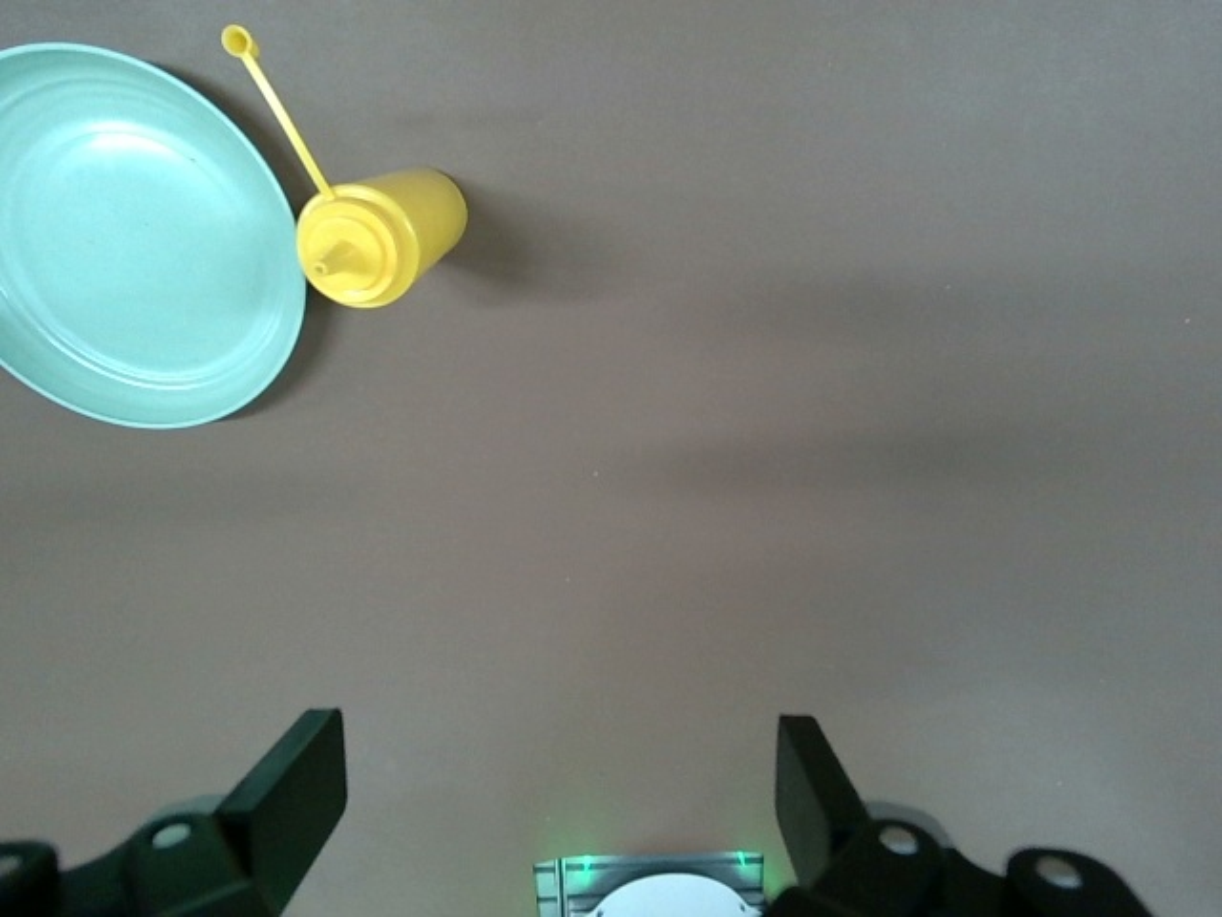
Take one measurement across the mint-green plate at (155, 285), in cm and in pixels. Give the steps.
Actual span ~ 19.3 cm
Edge pixels: (152, 67), (152, 426)
Apparent span = 426 - 67 = 359 px
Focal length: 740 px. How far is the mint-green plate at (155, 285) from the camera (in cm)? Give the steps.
Depth = focal length * actual span / apparent span = 740 * 19.3 / 359 = 39.8 cm
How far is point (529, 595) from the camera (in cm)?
51.7
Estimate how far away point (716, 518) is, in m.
0.50
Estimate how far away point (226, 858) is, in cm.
10.4
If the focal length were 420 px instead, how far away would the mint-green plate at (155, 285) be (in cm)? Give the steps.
Depth = focal length * actual span / apparent span = 420 * 19.3 / 359 = 22.6 cm
